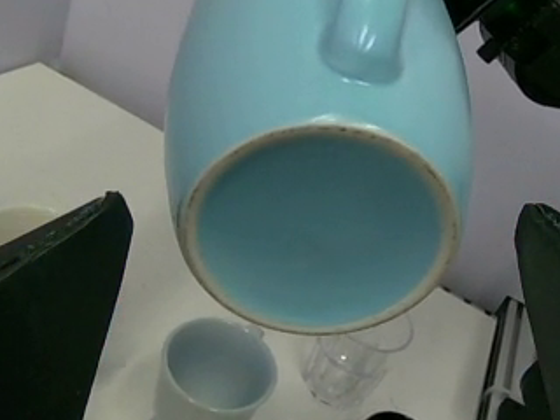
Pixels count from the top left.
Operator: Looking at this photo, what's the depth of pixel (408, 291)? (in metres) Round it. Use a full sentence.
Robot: The range from the camera to pixel (408, 291) is 0.15 m.
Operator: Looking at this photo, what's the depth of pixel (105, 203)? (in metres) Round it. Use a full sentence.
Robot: The range from the camera to pixel (105, 203) is 0.15 m.
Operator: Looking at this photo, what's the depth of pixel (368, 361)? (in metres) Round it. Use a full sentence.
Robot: The range from the camera to pixel (368, 361) is 0.63 m.
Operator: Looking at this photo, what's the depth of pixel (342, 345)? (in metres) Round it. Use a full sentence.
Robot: The range from the camera to pixel (342, 345) is 0.64 m.
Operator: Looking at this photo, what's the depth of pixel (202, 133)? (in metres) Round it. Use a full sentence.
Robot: The range from the camera to pixel (202, 133) is 0.14 m.
